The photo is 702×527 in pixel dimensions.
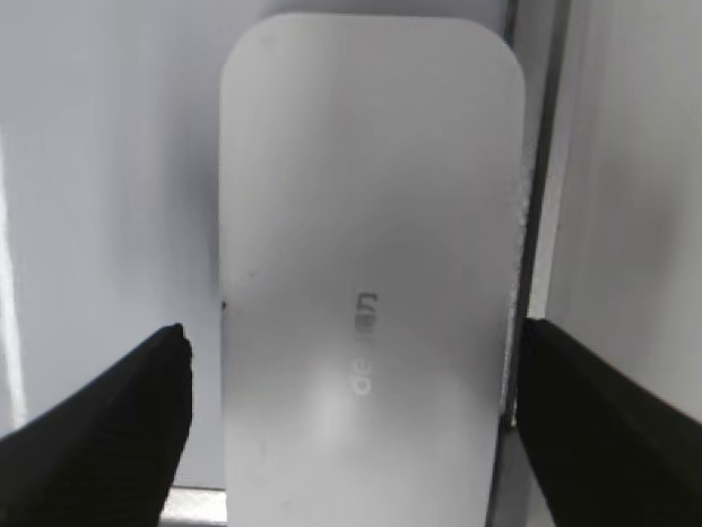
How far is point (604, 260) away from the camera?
0.498 feet

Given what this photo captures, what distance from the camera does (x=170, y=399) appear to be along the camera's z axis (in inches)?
4.26

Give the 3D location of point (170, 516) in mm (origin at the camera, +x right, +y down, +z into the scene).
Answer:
(-52, 72, 163)

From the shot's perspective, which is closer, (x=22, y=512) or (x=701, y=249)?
(x=22, y=512)

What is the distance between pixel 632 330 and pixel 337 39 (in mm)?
113

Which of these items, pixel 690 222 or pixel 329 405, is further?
pixel 690 222

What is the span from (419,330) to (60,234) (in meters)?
0.099

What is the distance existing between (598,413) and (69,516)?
0.075m

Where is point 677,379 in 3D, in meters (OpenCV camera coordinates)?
(0.093, 0.033, 0.160)

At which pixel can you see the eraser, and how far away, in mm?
(371, 285), 118 mm

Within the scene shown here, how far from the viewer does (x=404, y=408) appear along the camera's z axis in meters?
0.127

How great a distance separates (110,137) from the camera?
14.3cm

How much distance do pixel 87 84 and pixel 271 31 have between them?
5.7 cm

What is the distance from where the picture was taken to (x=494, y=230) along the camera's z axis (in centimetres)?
11.5

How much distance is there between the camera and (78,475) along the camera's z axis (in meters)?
0.076

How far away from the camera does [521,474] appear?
0.154 m

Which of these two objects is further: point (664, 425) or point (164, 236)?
point (164, 236)

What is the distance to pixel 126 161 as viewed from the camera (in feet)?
0.473
